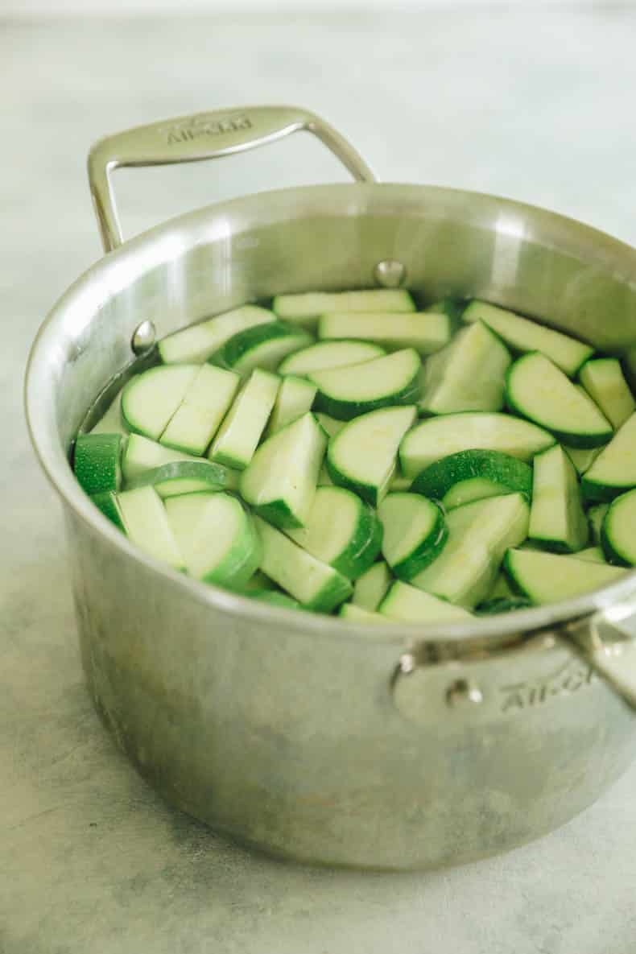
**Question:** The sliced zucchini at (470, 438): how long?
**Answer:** 6 cm

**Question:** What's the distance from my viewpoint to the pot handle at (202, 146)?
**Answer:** 69 cm

